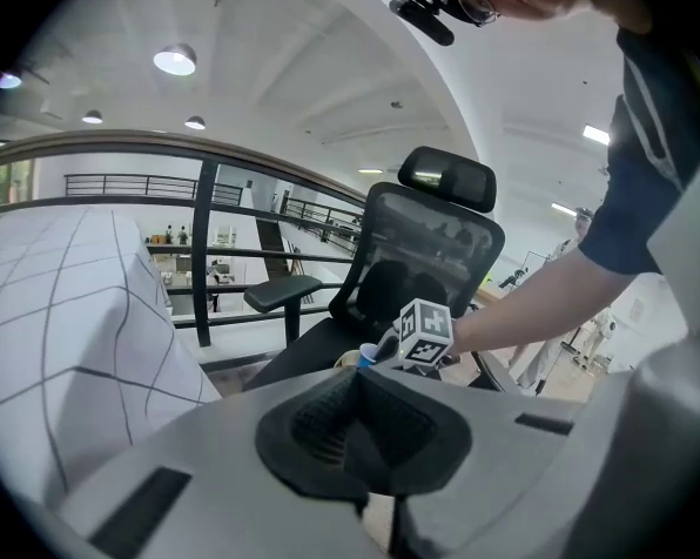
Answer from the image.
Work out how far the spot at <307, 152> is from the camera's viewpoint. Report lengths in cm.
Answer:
547.5 cm
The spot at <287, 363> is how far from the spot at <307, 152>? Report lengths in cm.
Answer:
711.0 cm
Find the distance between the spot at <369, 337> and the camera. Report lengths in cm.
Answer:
66.1 cm
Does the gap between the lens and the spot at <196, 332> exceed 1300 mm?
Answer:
nope
